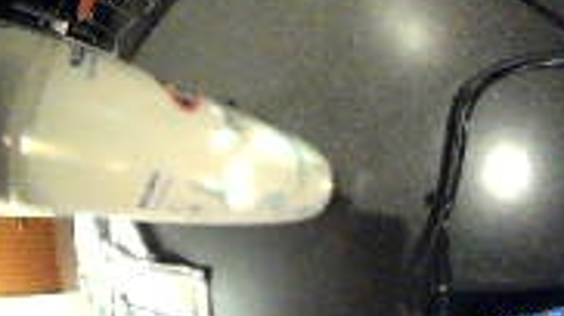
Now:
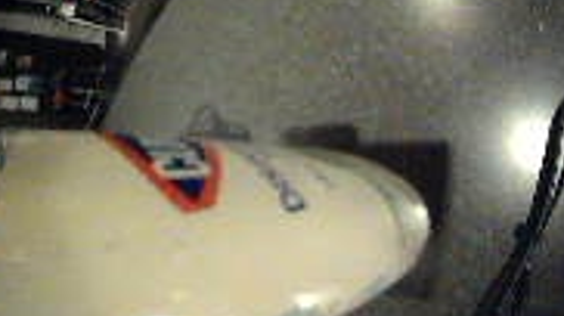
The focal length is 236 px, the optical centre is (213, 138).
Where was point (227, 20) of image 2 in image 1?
[203, 41]
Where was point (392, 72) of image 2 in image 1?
[323, 77]
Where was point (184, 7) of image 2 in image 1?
[169, 30]
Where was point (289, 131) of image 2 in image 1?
hidden
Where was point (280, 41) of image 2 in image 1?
[241, 58]
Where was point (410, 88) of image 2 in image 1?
[337, 87]
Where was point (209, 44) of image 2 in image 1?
[186, 61]
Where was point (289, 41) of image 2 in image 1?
[248, 58]
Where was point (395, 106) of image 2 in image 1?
[324, 103]
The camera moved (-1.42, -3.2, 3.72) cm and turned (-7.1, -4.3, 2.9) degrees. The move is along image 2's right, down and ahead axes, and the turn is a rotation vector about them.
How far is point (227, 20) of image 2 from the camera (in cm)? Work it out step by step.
Match in image 1: (203, 41)
Lens distortion: too large to triangulate
Estimated depth ~ 22.5 cm
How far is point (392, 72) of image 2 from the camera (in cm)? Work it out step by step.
Match in image 1: (323, 77)
Lens distortion: too large to triangulate
Estimated depth ~ 11.6 cm
